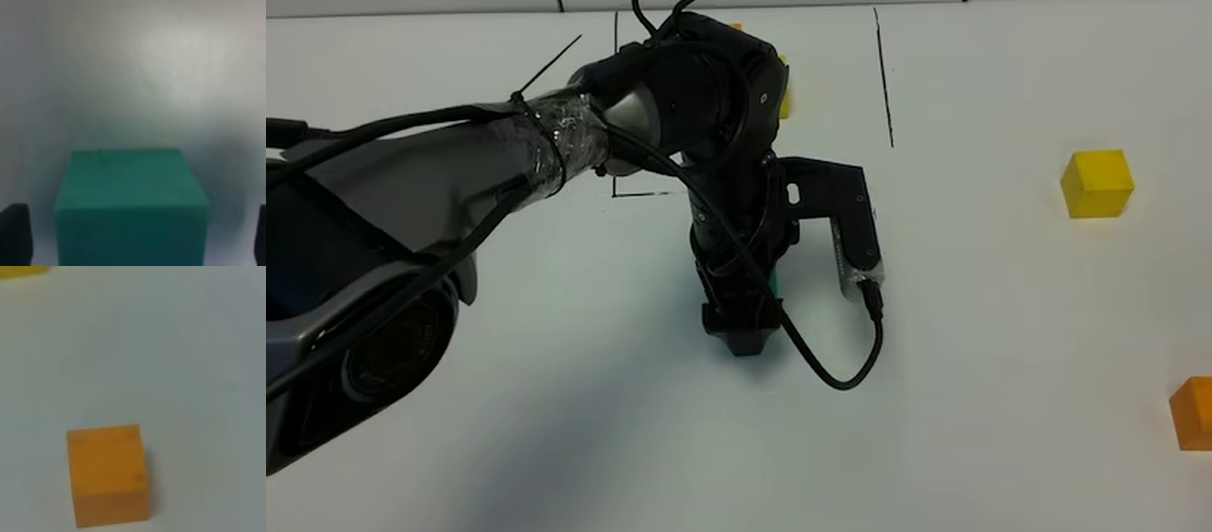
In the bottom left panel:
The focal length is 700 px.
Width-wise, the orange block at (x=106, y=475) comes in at 4.0 cm.
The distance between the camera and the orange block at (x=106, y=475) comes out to 35.8 cm.
